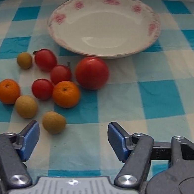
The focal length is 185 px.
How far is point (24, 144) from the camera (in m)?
0.09
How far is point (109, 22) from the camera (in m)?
0.31
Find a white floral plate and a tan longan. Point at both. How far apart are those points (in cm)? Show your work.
White floral plate: at (104, 24), depth ≈ 31.1 cm
Tan longan: at (53, 122), depth ≈ 19.8 cm
Offset in the image plane ≈ 16.5 cm
Depth offset = 31.1 - 19.8 = 11.3 cm
Straight-line distance = sqrt(offset in the image plane^2 + depth offset^2) = sqrt(16.5^2 + 11.3^2) = 20.0 cm
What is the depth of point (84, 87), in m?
0.23
